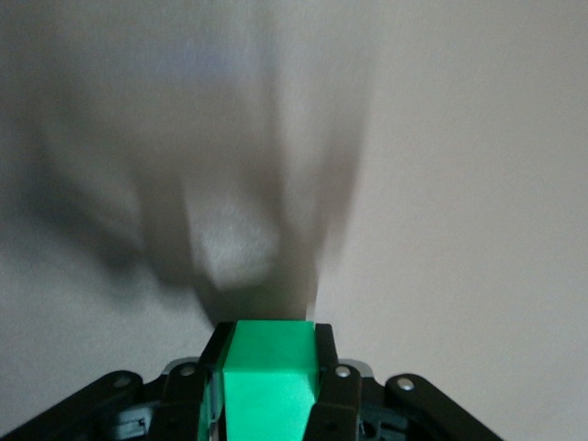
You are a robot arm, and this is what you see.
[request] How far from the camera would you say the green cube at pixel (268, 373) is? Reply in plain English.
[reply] Relative to the camera, the green cube at pixel (268, 373) sits at a depth of 12.1 cm.
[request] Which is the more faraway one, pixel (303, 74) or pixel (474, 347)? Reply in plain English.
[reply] In terms of distance to the camera, between pixel (303, 74) and pixel (474, 347) the larger belongs to pixel (474, 347).
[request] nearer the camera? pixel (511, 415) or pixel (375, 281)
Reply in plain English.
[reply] Between pixel (511, 415) and pixel (375, 281), the lens is nearest to pixel (375, 281).
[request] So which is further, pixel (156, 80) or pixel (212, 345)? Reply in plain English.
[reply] Between pixel (156, 80) and pixel (212, 345), the greater distance from the camera belongs to pixel (212, 345).
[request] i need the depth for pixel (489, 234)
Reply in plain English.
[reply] The photo places pixel (489, 234) at a depth of 17.2 cm.
